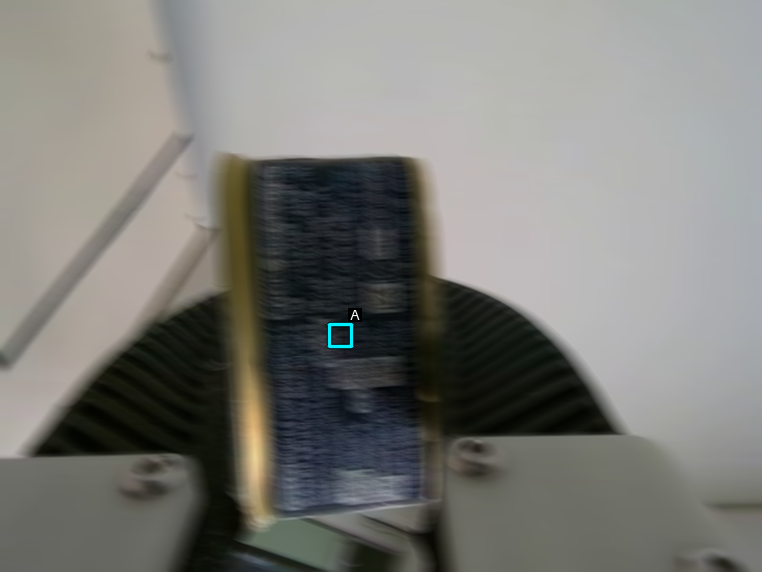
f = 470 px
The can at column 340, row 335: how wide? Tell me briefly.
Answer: The can at column 340, row 335: about 4.6 cm.
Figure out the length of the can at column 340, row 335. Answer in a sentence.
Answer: My estimate is 8.1 cm.
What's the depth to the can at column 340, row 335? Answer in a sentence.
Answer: It's roughly 10.3 cm from the lens.
